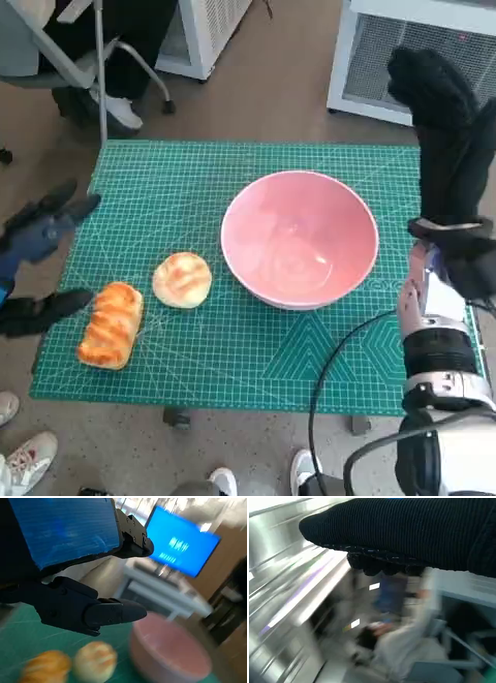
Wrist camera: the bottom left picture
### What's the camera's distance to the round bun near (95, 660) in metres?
0.272 meters

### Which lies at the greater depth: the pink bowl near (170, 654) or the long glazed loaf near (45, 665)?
the pink bowl

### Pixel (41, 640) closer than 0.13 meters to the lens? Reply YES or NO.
NO

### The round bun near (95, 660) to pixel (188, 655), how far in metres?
0.242 meters

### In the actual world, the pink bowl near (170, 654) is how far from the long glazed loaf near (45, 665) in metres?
0.313 meters

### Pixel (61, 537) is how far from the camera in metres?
0.056 meters

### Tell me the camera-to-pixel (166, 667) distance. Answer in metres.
0.273 meters

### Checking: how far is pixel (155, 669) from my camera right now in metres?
0.286 meters

